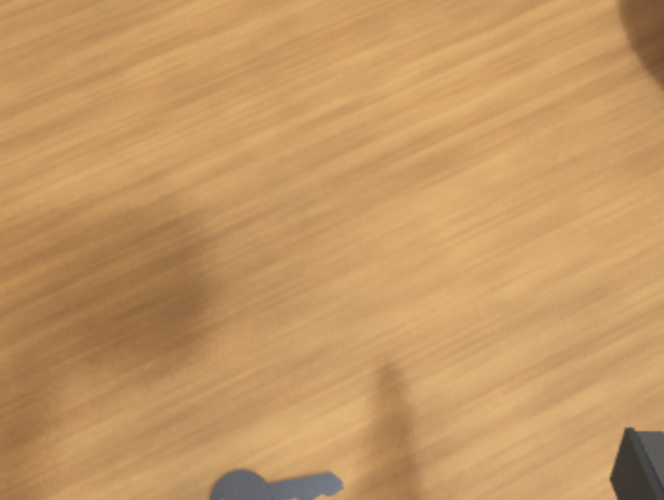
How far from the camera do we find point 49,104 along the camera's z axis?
0.898ft

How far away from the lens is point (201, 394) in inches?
9.30

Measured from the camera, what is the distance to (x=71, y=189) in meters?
0.262

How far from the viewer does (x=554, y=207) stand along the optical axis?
0.256m

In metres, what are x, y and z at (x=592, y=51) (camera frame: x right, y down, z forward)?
(0.103, -0.078, 0.277)

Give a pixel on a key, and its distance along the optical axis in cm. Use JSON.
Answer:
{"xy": [263, 497], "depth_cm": 22.2}

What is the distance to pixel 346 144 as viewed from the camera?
266 mm

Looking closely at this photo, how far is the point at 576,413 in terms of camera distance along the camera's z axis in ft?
0.761

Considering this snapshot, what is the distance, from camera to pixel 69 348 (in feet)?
0.794

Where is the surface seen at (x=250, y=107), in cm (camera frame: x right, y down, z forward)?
(-3.1, -5.5, 27.1)

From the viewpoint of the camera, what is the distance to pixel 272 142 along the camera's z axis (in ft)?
0.874
